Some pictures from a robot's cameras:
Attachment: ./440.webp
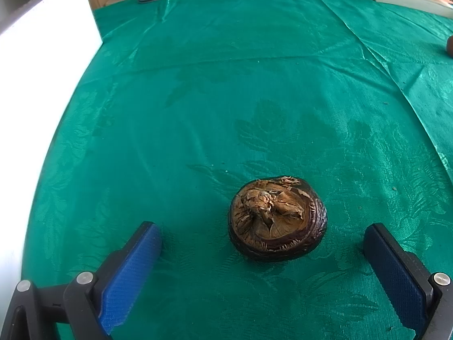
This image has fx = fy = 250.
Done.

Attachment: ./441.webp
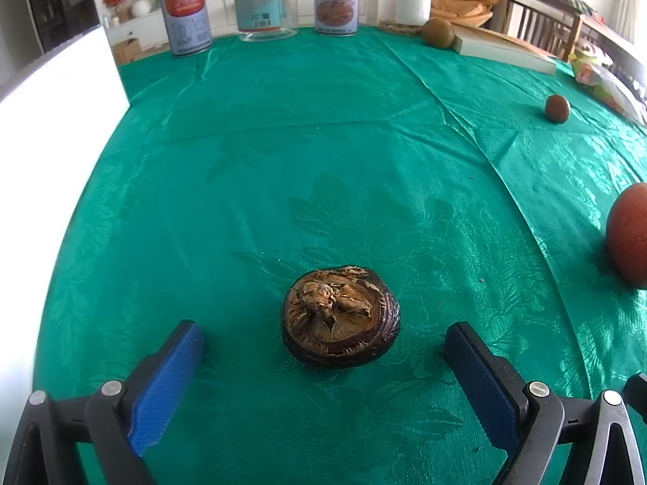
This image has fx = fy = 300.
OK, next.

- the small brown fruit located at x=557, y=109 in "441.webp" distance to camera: 21.3 centimeters.
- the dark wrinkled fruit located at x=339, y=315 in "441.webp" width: 3.9 centimeters.
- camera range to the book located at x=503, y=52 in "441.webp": 31.9 centimeters.
